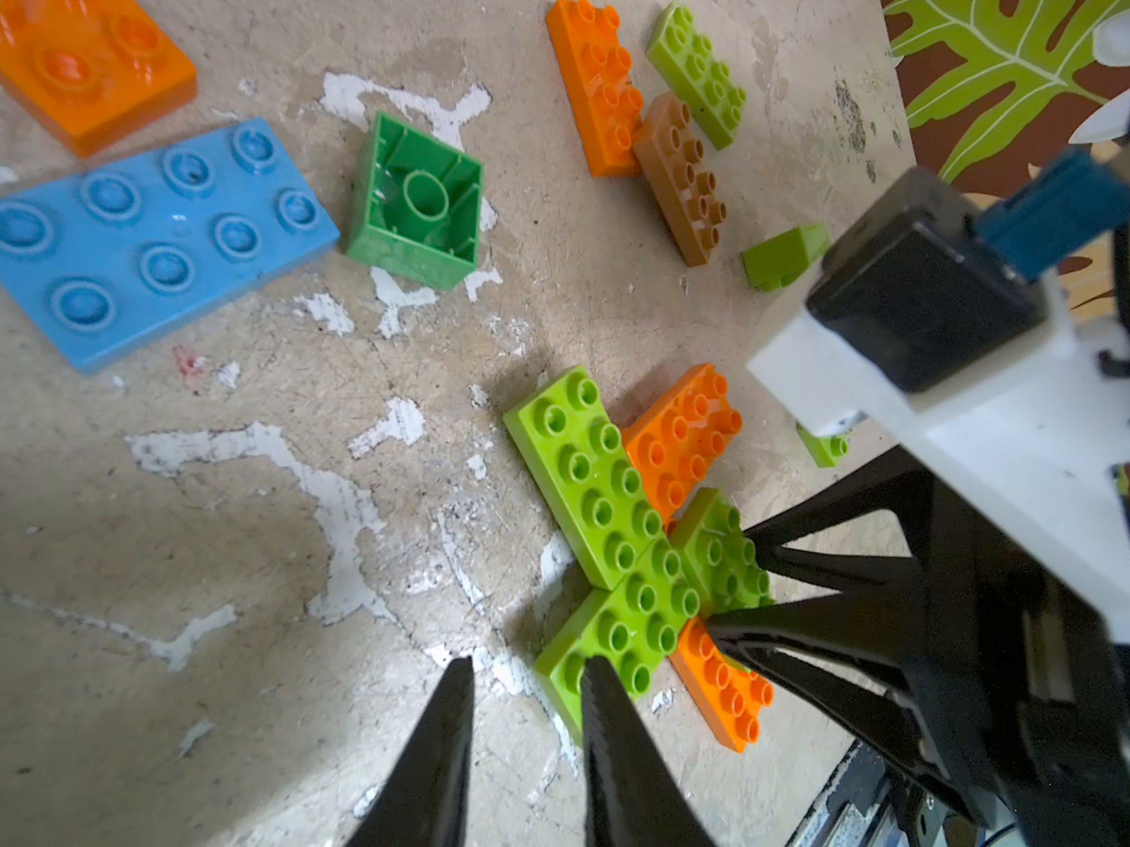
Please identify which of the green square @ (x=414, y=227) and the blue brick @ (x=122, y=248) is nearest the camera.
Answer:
That's the blue brick.
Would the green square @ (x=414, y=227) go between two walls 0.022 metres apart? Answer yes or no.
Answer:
No.
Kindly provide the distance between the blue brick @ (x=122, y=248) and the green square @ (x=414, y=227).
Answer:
That's roughly 0.064 metres.
